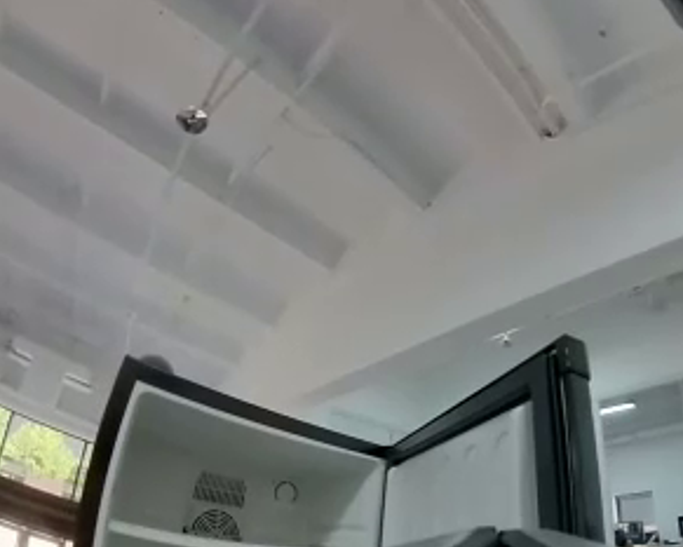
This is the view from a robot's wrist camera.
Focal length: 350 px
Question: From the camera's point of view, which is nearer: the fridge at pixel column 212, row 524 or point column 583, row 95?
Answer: That would be the fridge at pixel column 212, row 524.

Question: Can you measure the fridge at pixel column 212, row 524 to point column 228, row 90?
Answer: roughly 2.62 m

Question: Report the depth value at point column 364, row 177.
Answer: I'd say 3.40 m.

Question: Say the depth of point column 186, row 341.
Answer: Roughly 6.47 m.

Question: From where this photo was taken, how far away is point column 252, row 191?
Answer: Close to 3.92 m.

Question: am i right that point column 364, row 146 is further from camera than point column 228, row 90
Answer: Yes.

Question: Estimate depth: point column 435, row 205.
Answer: 3.01 m, roughly.

